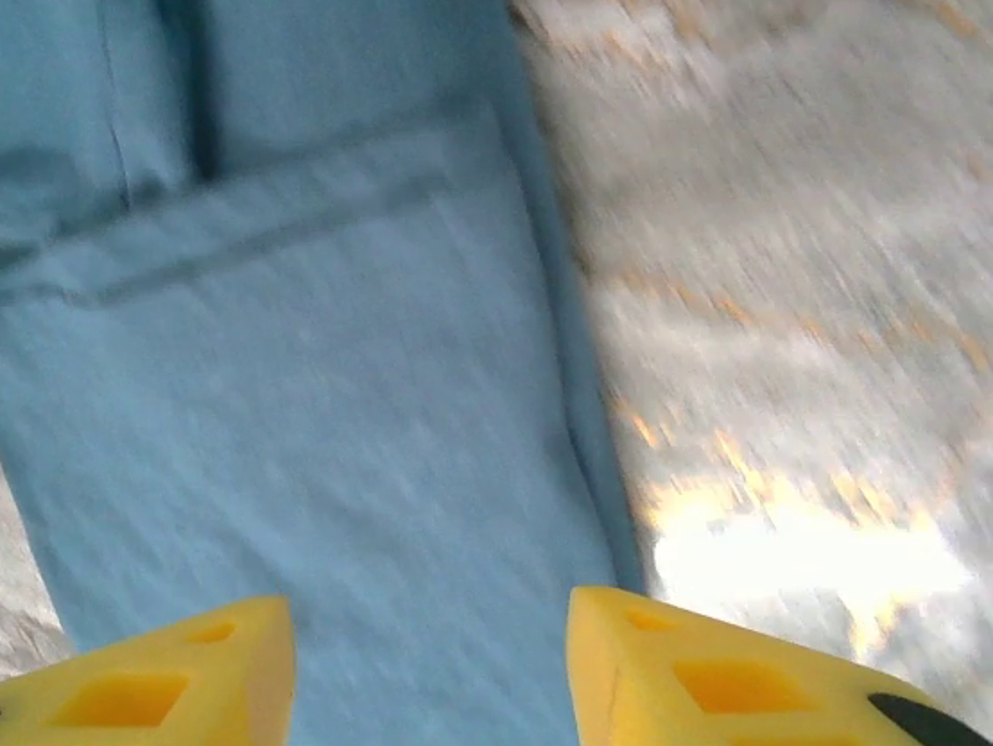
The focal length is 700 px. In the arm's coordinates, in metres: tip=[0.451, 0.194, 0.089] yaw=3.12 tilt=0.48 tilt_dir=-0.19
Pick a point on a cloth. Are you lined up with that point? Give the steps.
Cloth: pixel (214, 183)
Where the gripper would land: (566, 428)
Offset right in the image ≈ -0.075 m
Offset up in the image ≈ 0.049 m
Image right, in the arm's axes = (cos(yaw), sin(yaw)) = (cos(3.12), sin(3.12)) = (-1.000, 0.022)
Image up, in the arm's axes = (-sin(yaw), cos(yaw)) = (-0.022, -1.000)
Move = offset right × image right + offset up × image up = -0.075 × (-1.000, 0.022) + 0.049 × (-0.022, -1.000) = (0.074, -0.051) m
Goal = tip + move = (0.451, 0.194) + (0.074, -0.051) = (0.525, 0.143) m
Length of the move = √(0.074² + (-0.051)²) = 0.090 m
Lined up (within 0.02 m)? 0.090 ≥ 0.02, so no
